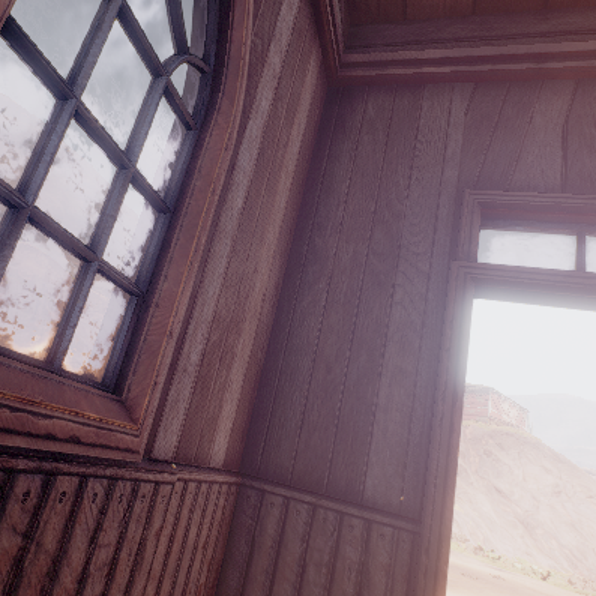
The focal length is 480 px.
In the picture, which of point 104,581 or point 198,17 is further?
point 198,17

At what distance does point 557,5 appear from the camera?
3492mm

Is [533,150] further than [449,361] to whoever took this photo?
Yes

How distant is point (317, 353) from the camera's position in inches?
118

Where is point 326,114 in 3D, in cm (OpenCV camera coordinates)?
(20, -139, 365)

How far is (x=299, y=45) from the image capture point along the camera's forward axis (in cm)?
296

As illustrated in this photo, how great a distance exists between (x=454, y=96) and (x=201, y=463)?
116 inches

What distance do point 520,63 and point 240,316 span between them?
257cm

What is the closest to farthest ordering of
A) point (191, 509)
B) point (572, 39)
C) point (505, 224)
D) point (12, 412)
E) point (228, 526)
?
point (12, 412) < point (191, 509) < point (228, 526) < point (505, 224) < point (572, 39)

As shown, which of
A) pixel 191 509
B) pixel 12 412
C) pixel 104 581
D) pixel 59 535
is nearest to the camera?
pixel 12 412

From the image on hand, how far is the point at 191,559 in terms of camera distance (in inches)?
87.1

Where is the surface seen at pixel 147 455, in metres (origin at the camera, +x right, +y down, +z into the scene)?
(-0.58, 0.60, 1.79)

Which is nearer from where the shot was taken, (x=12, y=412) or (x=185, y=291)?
(x=12, y=412)

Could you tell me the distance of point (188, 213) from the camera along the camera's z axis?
1.76 metres

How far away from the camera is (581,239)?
9.96 feet

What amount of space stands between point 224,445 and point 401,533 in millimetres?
1001

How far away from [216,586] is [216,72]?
8.40ft

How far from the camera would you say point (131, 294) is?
161cm

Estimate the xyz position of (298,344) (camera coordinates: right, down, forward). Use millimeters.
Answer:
(-14, 289, 3033)

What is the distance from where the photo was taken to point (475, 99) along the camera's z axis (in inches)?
135

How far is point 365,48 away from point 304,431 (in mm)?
2897

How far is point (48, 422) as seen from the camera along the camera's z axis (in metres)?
1.15

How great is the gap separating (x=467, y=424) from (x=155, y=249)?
131ft
